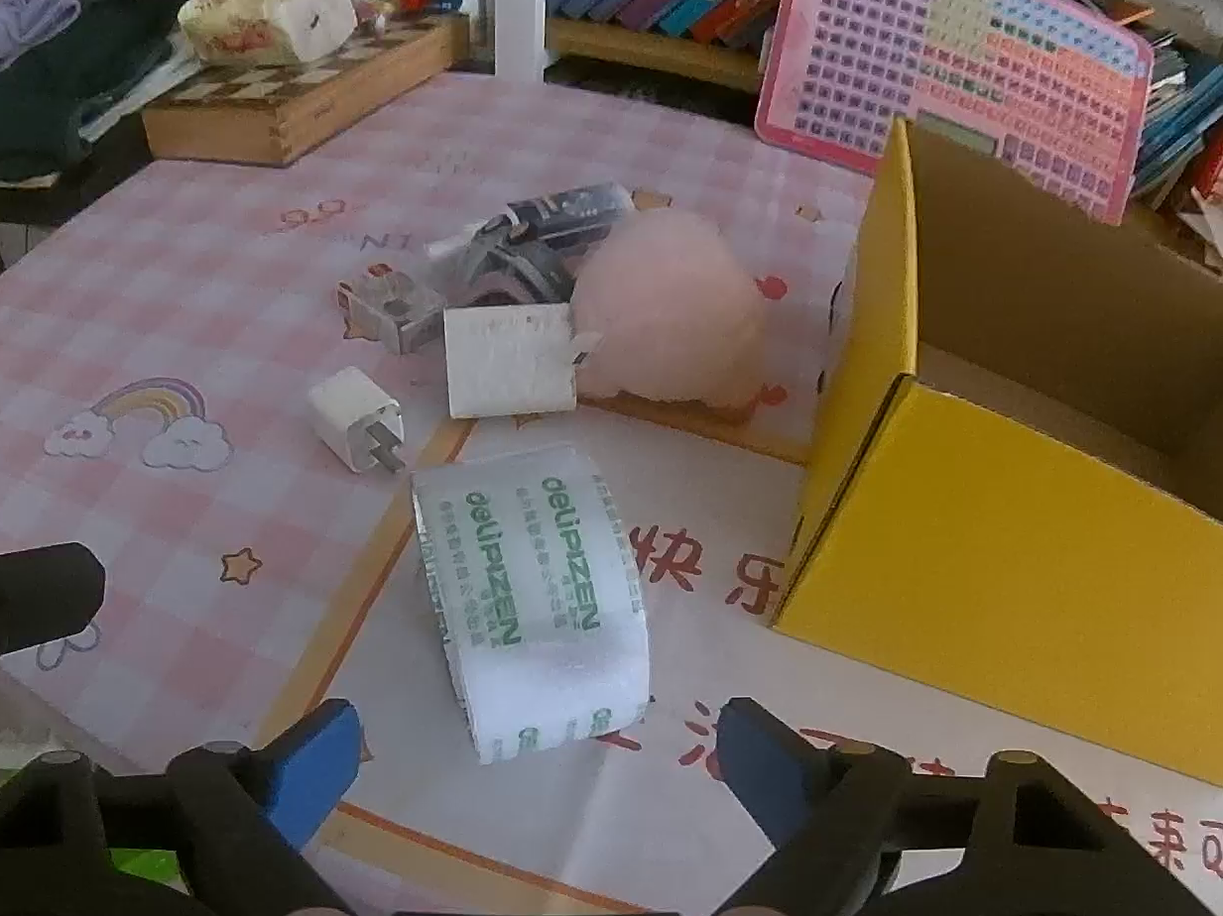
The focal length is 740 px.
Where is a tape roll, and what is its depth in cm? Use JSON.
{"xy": [530, 600], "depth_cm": 16.4}
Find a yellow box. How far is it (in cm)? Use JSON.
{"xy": [1055, 560], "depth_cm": 16.7}
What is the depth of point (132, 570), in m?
0.254
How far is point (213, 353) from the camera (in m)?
0.329
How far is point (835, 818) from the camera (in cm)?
7.4
